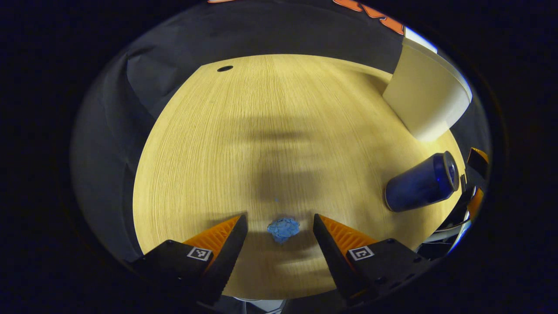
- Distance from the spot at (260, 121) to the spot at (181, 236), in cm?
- About 23.6 centimeters
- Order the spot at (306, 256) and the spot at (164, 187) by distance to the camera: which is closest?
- The spot at (306, 256)
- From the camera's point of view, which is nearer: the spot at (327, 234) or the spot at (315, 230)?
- The spot at (327, 234)
